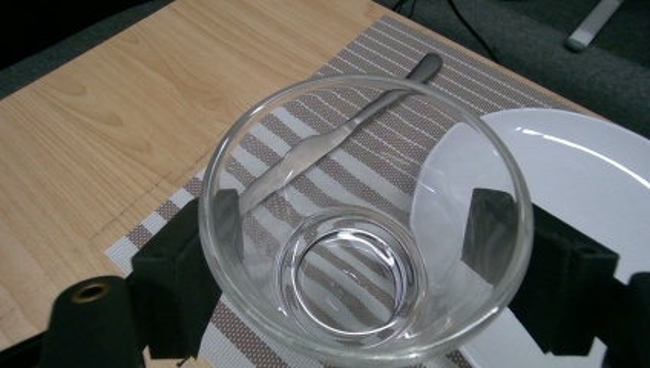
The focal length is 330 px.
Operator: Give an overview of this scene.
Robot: A gripper with black fingers is around a clear, empty glass above a wooden table. Beneath it is a placemat with a metal knife on it, and a white plate sits to the right. Dark carpet and a cable are visible beyond the table.
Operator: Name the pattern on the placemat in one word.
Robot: Striped
Operator: depth of the white plate at (x=583, y=167)
In millimeters, please.
Robot: 229 mm
Operator: I need the actual distance from the white plate at (x=583, y=167) to the knife at (x=423, y=69), not the on-screen one. In millimeters, please.
Robot: 134 mm
Operator: Please report the distance between the lens and point (x=83, y=114). In millimeters, please.
Robot: 250 mm
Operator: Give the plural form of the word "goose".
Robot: Geese
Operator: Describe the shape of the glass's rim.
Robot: The rim of the glass is round.
Operator: How far does the knife at (x=423, y=69) lie from the point of view of this shot (millimeters)?
Robot: 269 mm
